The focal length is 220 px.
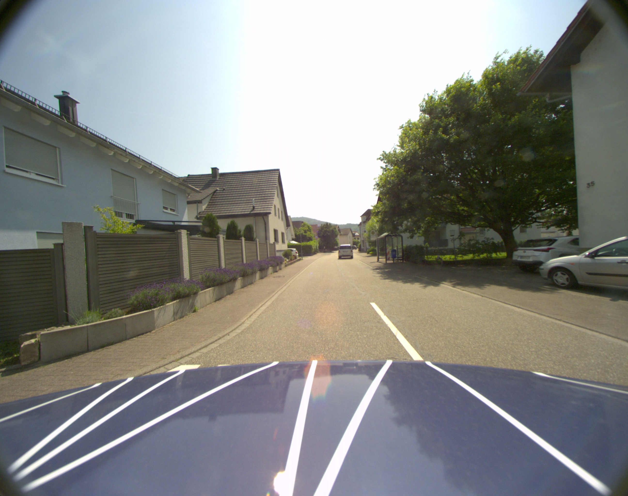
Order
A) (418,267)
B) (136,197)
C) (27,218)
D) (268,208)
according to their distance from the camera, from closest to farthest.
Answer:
1. (27,218)
2. (136,197)
3. (418,267)
4. (268,208)

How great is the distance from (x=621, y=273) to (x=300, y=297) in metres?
7.88

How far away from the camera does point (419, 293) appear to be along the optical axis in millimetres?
7659

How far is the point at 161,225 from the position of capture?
12427 mm

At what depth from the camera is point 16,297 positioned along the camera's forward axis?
12.2 feet

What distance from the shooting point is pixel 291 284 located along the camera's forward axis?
1043cm

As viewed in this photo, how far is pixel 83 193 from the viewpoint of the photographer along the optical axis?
826 centimetres

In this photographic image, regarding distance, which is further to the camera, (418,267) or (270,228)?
(270,228)

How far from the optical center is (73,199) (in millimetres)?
7914

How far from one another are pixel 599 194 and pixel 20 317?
14.3 metres

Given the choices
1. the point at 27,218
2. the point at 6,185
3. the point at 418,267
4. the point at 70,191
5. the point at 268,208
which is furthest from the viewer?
the point at 268,208

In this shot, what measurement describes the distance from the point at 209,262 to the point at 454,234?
31.2 metres

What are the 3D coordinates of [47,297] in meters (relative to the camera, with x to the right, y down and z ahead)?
(-4.70, 0.83, 3.87)

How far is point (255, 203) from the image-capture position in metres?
19.2

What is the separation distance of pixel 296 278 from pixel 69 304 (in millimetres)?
9069

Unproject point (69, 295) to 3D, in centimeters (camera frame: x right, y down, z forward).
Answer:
(-444, 81, 399)

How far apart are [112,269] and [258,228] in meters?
14.1

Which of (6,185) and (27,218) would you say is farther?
(27,218)

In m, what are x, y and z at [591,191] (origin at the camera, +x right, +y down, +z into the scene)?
(8.67, -1.84, 6.93)

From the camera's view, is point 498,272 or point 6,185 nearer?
point 6,185

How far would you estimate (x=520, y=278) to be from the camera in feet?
29.3

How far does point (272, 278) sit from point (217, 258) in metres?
4.37

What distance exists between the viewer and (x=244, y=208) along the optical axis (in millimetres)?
18718
